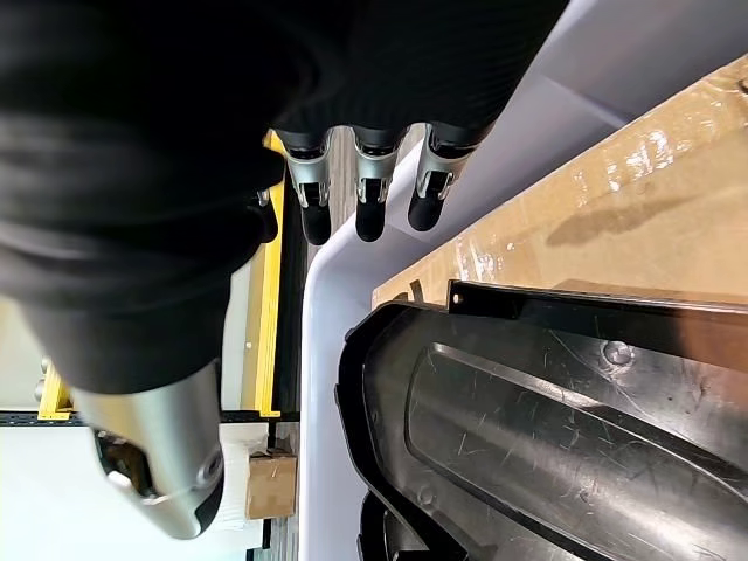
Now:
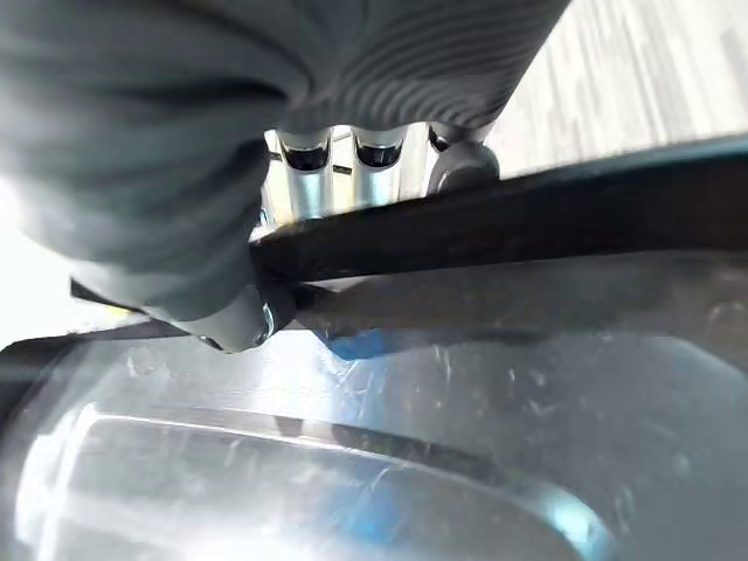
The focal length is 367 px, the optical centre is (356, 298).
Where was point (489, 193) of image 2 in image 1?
moved
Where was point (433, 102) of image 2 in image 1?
on the gripper
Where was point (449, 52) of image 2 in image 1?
on the gripper
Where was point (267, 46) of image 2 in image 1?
on the gripper
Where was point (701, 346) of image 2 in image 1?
out of view
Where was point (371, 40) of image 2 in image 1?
on the gripper
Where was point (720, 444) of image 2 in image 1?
out of view
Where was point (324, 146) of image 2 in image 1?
on the gripper
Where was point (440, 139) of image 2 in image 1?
on the gripper
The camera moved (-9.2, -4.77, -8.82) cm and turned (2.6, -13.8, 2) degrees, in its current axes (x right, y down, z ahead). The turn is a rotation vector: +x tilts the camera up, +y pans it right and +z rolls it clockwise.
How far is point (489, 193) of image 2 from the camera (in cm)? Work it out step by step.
In image 1: it moved, so can't triangulate
Depth ≈ 9.2 cm
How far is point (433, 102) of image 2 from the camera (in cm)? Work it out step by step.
In image 1: it moves with the camera, so can't triangulate
Depth ≈ 8.0 cm
